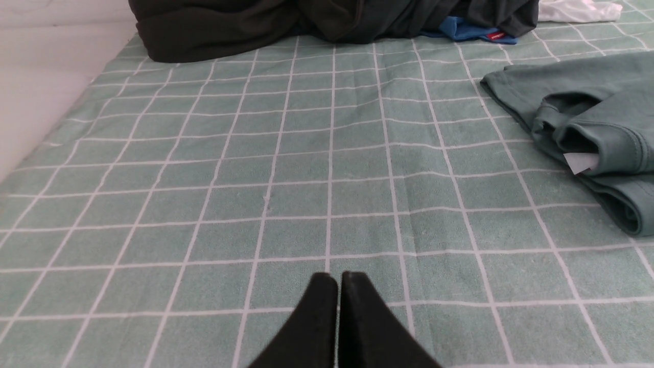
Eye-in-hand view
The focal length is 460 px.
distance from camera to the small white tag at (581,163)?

About 315 millimeters.

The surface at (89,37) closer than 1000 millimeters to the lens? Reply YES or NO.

YES.

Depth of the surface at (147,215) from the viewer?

I'd estimate 348 millimeters.

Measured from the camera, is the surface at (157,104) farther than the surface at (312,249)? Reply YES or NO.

YES.

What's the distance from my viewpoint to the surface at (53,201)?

Maybe 369 millimeters.

